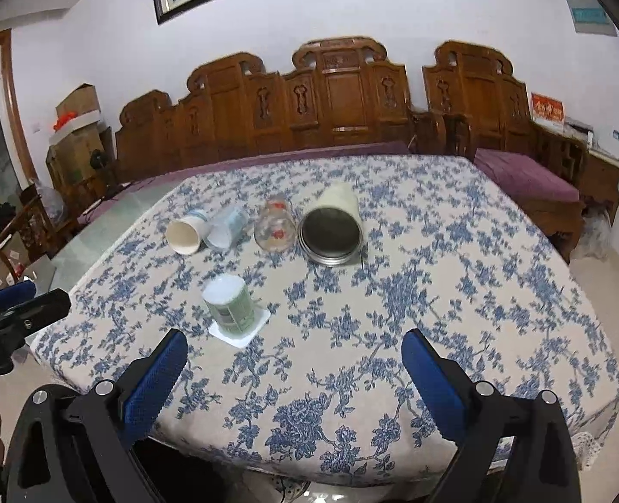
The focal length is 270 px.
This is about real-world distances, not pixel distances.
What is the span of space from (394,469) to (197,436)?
182 millimetres

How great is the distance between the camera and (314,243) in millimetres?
386

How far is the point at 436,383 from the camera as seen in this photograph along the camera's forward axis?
0.079 metres

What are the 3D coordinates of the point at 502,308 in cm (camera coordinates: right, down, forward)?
(24.4, 6.9, 26.4)

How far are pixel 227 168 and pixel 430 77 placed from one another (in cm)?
125.6

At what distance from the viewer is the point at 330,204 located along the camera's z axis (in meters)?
0.337

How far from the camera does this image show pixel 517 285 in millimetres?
286

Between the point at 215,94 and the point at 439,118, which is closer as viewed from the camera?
the point at 439,118

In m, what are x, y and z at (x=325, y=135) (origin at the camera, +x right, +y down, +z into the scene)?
(0.091, -0.641, 1.363)

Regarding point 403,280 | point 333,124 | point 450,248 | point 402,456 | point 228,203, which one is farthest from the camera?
point 333,124

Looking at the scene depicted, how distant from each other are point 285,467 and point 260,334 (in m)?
0.156

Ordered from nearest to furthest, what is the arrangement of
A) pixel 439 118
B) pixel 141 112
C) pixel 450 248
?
pixel 450 248 → pixel 439 118 → pixel 141 112

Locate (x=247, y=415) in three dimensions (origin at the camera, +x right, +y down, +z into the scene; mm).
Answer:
(-56, 154, 211)

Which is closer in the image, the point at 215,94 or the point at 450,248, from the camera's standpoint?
the point at 450,248

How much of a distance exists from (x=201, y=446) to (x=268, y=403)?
8.3 centimetres

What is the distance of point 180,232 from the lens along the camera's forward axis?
1.464 ft

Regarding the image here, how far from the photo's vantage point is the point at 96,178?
1.458m

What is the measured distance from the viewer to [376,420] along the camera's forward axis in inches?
7.64

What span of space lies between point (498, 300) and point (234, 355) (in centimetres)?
33.2

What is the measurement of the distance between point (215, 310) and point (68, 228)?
1994 mm

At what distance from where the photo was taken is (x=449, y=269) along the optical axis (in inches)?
13.22

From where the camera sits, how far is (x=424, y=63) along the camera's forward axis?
1110mm
